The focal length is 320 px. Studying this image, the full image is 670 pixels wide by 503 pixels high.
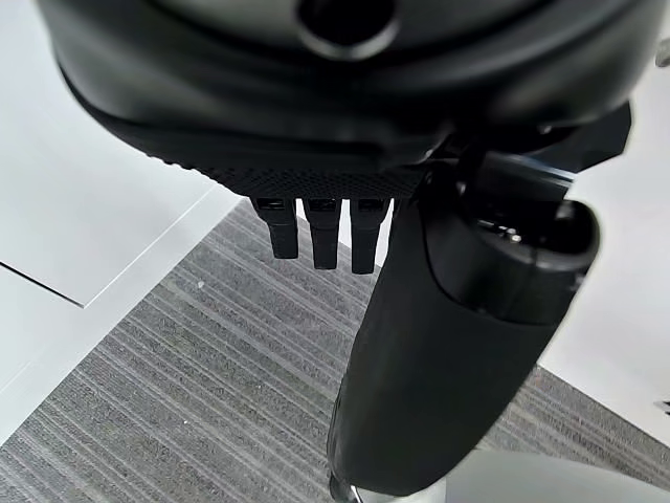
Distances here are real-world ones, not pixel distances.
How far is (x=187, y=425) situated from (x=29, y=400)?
0.231 meters

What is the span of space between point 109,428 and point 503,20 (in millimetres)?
651

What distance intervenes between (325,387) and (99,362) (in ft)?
1.213

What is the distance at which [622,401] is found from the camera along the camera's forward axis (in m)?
0.519

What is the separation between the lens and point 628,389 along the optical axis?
0.488 metres

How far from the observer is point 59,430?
473 millimetres

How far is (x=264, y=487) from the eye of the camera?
47.4cm

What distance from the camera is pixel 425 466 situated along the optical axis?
76 mm

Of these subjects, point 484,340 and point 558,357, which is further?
point 558,357

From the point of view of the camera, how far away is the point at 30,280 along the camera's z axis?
375 millimetres

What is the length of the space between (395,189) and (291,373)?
0.522m

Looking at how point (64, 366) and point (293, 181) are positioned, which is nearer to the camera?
point (293, 181)

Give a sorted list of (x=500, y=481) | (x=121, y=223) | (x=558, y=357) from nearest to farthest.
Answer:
(x=500, y=481), (x=121, y=223), (x=558, y=357)

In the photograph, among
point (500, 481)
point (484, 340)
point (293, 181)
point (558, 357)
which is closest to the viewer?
point (484, 340)

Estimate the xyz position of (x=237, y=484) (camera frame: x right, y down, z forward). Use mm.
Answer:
(-167, 329, 472)

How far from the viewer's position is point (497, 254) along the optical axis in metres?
0.050

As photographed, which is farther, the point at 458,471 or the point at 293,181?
the point at 458,471

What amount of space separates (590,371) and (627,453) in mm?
177

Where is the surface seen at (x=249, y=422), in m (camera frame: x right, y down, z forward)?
(-0.159, 0.254, 0.506)

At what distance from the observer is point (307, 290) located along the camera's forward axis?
60.6 cm

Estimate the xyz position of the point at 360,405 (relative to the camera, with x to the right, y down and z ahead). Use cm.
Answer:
(0.3, 3.2, 7.2)

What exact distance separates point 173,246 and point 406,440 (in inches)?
23.38

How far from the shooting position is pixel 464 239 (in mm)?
52
